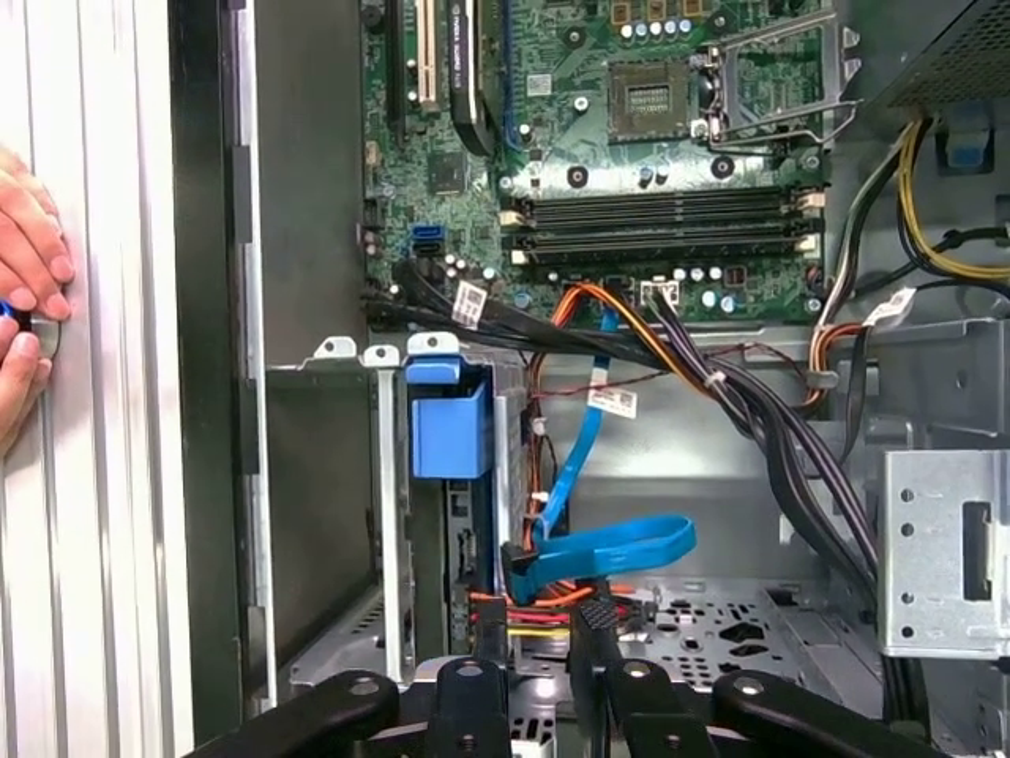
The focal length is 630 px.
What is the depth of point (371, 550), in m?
0.36
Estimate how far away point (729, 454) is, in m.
0.35
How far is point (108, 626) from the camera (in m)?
0.41
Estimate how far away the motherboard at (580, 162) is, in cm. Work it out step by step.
Real size ≈ 24.6 cm
Edges: (365, 162), (826, 162)
Size in the image = 826 - 365 = 461 px
Depth = focal length * real size / size in the image = 630 * 24.6 / 461 = 33.6 cm
